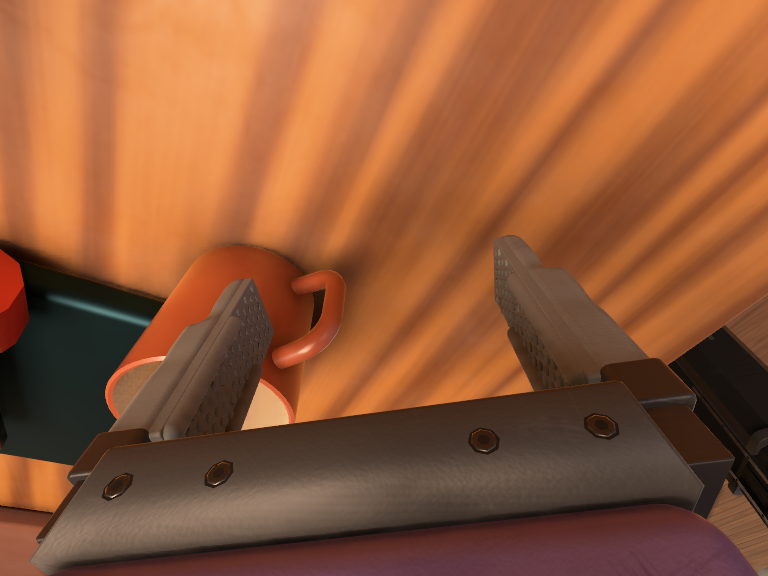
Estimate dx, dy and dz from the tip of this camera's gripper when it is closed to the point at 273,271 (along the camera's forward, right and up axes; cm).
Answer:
(7.1, -6.3, 1.0)

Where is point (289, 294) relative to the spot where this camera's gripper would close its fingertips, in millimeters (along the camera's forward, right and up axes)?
(69, -53, -4)

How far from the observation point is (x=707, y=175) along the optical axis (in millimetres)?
213

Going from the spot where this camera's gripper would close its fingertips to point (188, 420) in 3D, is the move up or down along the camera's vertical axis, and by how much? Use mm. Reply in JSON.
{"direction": "down", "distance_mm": 33}

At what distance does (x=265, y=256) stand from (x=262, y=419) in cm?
10.0

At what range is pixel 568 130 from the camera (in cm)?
19.7

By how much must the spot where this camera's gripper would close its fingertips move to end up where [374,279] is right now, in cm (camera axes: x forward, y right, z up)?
(10.3, -0.3, 0.6)

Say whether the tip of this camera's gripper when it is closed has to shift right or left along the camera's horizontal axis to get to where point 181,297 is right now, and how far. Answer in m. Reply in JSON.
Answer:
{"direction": "left", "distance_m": 0.103}

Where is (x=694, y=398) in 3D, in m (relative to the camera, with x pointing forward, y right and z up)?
(0.069, 0.057, -0.020)

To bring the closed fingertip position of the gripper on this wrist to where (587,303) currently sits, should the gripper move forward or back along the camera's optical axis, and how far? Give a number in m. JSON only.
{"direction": "back", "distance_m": 0.055}

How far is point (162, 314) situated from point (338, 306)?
89 millimetres

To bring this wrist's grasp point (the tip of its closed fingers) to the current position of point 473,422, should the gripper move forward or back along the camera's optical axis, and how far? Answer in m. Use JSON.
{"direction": "back", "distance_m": 0.092}

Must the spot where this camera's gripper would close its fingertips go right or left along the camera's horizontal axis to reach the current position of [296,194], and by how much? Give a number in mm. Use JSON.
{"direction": "left", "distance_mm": 48}

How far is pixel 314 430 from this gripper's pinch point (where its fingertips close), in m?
0.092

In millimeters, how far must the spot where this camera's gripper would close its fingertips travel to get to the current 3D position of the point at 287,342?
73

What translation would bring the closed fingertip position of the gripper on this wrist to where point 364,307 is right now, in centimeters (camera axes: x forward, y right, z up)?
(11.8, -1.1, -1.4)

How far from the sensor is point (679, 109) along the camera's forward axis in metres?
0.191

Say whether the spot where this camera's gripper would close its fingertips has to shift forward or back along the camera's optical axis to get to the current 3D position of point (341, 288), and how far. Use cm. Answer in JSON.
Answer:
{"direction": "forward", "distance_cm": 4.8}

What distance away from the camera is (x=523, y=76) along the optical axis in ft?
0.592

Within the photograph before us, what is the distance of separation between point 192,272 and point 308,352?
95mm
